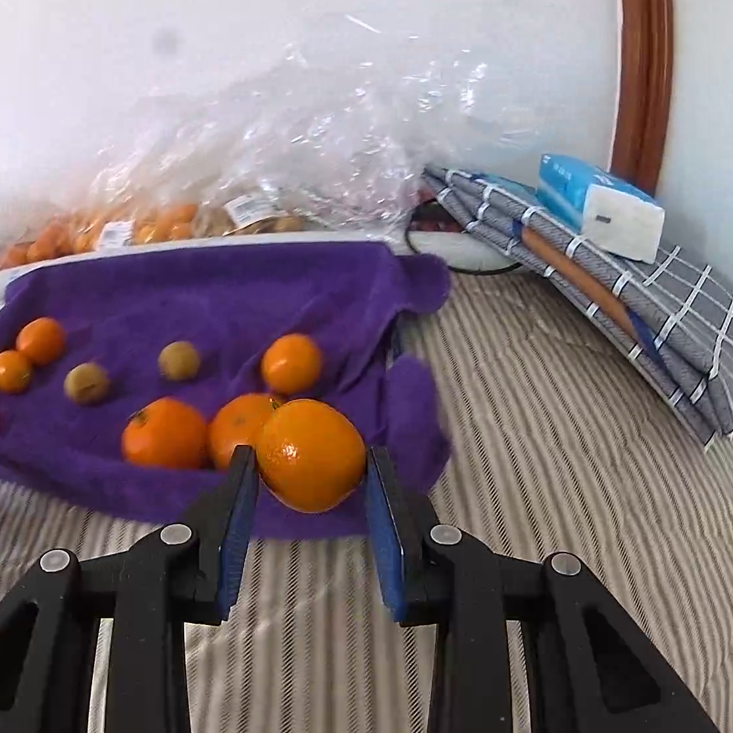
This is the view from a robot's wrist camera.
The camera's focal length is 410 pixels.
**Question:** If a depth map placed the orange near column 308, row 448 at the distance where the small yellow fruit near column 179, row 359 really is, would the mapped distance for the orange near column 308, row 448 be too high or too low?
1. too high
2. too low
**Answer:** 1

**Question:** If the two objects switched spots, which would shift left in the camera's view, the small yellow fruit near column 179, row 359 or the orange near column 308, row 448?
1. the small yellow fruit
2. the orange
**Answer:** 2

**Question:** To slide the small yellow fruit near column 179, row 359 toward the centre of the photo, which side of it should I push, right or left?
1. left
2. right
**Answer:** 1

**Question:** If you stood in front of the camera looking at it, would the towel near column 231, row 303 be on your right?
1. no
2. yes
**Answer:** 2

